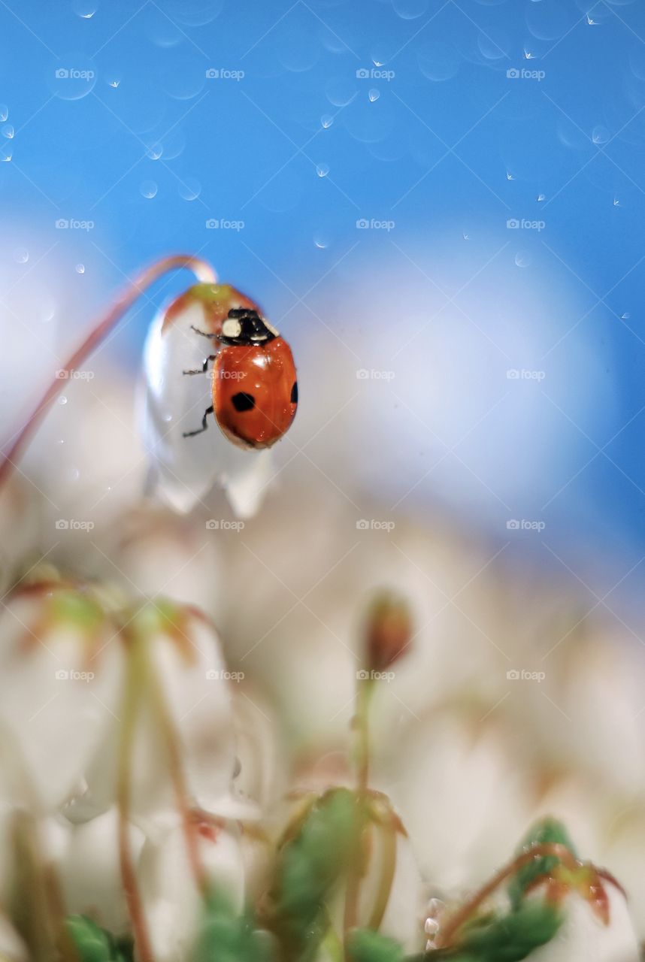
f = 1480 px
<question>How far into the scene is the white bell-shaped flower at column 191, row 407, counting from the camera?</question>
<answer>6.1 centimeters</answer>
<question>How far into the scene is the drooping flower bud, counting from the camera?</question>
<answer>6.2 centimeters</answer>
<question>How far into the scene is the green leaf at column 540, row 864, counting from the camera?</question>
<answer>6.1 centimeters</answer>
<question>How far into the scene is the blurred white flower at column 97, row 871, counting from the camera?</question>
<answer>5.9 centimeters</answer>
